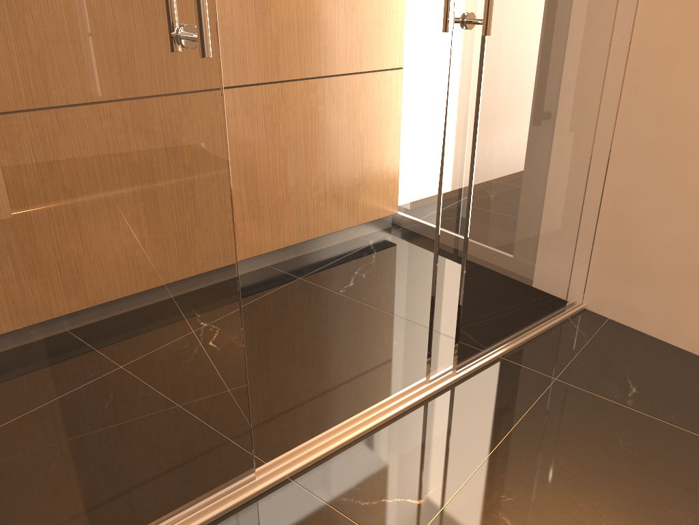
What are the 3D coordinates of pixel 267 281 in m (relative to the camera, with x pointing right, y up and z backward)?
(-0.41, -0.10, -3.01)

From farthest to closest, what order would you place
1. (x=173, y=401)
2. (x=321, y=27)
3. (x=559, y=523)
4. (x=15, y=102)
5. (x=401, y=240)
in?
(x=401, y=240)
(x=321, y=27)
(x=559, y=523)
(x=173, y=401)
(x=15, y=102)

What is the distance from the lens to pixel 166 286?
1391 mm

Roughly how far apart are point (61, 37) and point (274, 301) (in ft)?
6.04

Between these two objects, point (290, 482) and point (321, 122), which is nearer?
point (290, 482)

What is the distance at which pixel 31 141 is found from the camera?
1.11 metres

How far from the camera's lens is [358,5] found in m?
2.94

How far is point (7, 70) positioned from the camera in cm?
105

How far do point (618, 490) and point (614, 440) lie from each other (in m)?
0.23

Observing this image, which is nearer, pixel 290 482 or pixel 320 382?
pixel 290 482

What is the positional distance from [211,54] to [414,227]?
2.43 meters

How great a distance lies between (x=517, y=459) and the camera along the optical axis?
6.20 feet

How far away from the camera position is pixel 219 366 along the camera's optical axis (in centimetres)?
157

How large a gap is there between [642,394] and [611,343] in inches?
13.6

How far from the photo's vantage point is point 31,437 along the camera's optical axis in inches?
51.1

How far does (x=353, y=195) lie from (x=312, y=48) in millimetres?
821

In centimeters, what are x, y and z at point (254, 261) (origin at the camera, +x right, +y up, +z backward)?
(-49, 1, -311)

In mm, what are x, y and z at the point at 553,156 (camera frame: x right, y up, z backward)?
(745, 385, -2207)

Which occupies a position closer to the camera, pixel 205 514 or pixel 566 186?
pixel 205 514

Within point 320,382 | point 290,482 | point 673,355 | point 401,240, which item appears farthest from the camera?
point 401,240

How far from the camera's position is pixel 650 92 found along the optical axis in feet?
7.53

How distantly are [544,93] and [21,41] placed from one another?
5.21ft

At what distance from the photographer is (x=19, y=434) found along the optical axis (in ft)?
4.20
